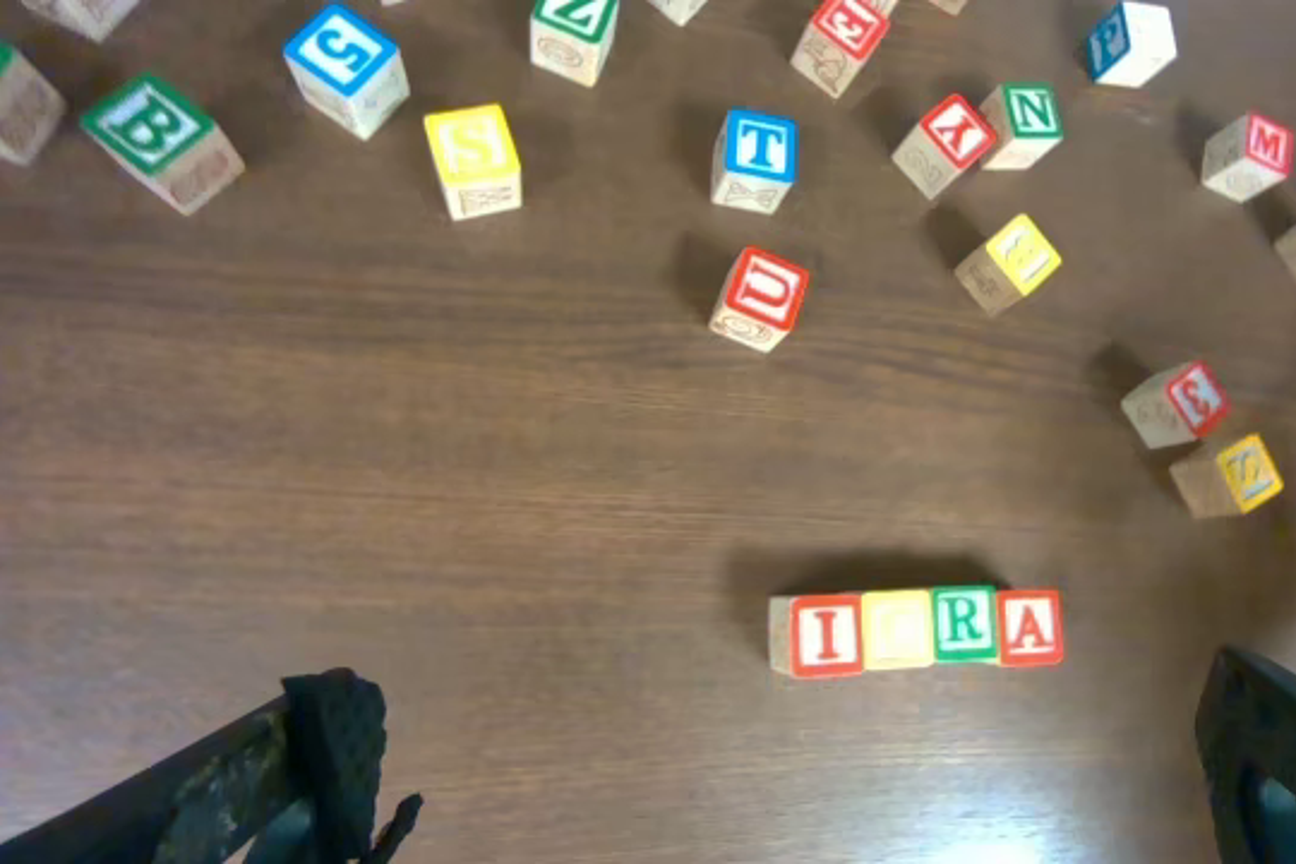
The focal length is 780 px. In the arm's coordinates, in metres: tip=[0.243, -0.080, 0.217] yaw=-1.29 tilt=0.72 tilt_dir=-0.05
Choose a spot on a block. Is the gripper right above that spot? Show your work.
Block: at (150, 128)
Going straight down, the gripper lands at: (605, 636)
Gap right in the picture ≈ -0.169 m
Gap up in the picture ≈ 0.175 m
Picture right, in the arm's axes = (cos(yaw), sin(yaw)) = (cos(-1.29), sin(-1.29)) = (0.277, -0.961)
Picture up, in the arm's axes = (-sin(yaw), cos(yaw)) = (0.961, 0.277)
Move = gap right × picture right + gap up × picture up = -0.169 × (0.277, -0.961) + 0.175 × (0.961, 0.277) = (0.121, 0.211) m
Target = tip + move = (0.243, -0.080) + (0.121, 0.211) = (0.364, 0.131) m
Length of the move = √(0.121² + 0.211²) = 0.243 m
Lined up (within 0.02 m)? 0.243 ≥ 0.02, so no
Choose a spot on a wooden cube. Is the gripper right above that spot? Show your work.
Wooden cube: at (822, 46)
Going straight down, the gripper lands at: (605, 636)
Gap right in the picture ≈ 0.085 m
Gap up in the picture ≈ 0.271 m
Picture right, in the arm's axes = (cos(yaw), sin(yaw)) = (cos(-1.29), sin(-1.29)) = (0.277, -0.961)
Picture up, in the arm's axes = (-sin(yaw), cos(yaw)) = (0.961, 0.277)
Move = gap right × picture right + gap up × picture up = 0.085 × (0.277, -0.961) + 0.271 × (0.961, 0.277) = (0.284, -0.007) m
Target = tip + move = (0.243, -0.080) + (0.284, -0.007) = (0.527, -0.087) m
Length of the move = √(0.284² + (-0.007)²) = 0.284 m
Lined up (within 0.02 m)? 0.284 ≥ 0.02, so no
